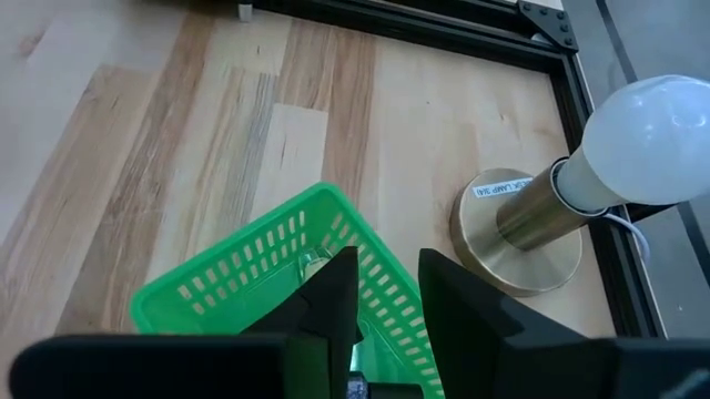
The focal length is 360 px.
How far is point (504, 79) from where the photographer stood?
356 millimetres

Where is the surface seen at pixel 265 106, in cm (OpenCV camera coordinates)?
(-6.9, -7.4, 28.0)

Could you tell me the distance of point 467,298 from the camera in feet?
0.23

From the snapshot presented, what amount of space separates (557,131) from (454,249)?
0.576 ft

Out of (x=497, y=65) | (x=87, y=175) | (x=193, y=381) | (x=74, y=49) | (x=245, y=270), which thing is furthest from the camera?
(x=497, y=65)

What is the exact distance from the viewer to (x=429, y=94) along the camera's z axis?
325mm

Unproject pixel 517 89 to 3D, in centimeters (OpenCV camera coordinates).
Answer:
(16.2, -11.1, 35.4)

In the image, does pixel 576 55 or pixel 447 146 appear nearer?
pixel 447 146

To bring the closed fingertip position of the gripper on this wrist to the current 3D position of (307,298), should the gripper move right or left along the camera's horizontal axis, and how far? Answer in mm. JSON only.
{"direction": "left", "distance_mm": 20}

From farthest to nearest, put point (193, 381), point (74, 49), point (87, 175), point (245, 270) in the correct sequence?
point (74, 49), point (87, 175), point (245, 270), point (193, 381)

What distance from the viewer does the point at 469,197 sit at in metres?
0.27

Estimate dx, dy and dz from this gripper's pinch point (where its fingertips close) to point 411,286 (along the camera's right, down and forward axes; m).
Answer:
(0.018, 0.024, 0.070)

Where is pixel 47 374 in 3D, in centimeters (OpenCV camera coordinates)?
(-3.1, 1.8, 3.6)

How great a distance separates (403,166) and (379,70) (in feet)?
0.34

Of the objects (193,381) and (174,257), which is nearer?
(193,381)

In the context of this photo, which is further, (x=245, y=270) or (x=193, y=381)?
(x=245, y=270)

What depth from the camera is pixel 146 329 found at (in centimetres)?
14.8

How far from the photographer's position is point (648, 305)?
0.26 metres

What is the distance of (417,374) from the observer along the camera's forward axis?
0.680 feet

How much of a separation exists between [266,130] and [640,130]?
224 millimetres

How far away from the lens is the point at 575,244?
0.26 m

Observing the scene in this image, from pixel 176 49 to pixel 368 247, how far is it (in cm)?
23.1

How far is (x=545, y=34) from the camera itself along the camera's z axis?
37.3 centimetres

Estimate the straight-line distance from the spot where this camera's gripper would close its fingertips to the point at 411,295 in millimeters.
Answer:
80

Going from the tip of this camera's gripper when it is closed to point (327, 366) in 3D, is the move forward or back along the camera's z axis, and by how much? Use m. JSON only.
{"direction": "back", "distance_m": 0.052}

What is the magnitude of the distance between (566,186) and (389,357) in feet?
0.46

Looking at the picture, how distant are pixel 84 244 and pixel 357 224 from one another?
0.536 ft
